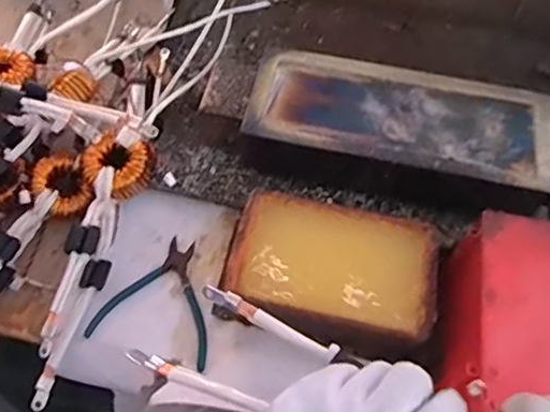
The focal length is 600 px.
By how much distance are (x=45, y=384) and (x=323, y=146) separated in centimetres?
38.2

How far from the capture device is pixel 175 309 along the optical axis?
63.4 cm

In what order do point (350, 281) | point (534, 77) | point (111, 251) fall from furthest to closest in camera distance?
1. point (534, 77)
2. point (111, 251)
3. point (350, 281)

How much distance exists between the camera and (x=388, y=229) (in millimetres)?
638

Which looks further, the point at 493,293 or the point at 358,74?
the point at 358,74

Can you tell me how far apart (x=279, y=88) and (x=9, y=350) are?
2.370 feet

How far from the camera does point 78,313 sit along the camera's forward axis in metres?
0.62

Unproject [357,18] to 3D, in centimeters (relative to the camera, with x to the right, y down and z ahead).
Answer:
(12.1, -27.7, 88.8)

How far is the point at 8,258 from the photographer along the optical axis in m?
0.64

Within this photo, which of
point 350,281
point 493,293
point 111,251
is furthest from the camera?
point 111,251

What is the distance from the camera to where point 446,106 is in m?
0.70

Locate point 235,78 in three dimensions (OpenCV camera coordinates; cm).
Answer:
(-4.8, -15.4, 72.2)

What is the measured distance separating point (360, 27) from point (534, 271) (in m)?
0.47

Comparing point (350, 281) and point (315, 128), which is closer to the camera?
point (350, 281)

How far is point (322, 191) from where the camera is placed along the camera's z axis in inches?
28.48

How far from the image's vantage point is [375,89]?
0.71 meters

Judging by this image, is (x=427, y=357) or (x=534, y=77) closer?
(x=427, y=357)

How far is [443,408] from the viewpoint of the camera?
1.120 ft

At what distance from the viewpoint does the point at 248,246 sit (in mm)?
612

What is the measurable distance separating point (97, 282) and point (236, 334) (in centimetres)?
16.0

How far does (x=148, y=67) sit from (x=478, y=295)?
49.3cm

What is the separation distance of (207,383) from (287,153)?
0.36 metres

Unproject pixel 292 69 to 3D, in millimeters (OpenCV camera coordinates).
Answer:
(21, -164, 716)
